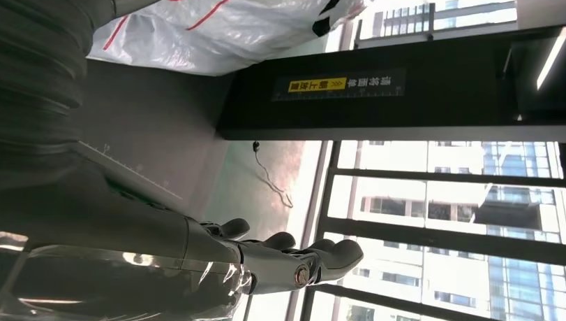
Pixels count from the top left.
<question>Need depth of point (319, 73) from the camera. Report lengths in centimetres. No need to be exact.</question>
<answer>49 centimetres</answer>
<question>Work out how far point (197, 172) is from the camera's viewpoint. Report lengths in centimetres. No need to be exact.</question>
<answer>48 centimetres</answer>
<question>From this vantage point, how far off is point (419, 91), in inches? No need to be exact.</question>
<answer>16 inches</answer>
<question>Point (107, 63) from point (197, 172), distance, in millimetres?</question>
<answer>203 millimetres</answer>
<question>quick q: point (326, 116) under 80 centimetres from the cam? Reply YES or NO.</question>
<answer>YES</answer>
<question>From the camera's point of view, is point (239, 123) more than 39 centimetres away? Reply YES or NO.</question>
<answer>YES</answer>
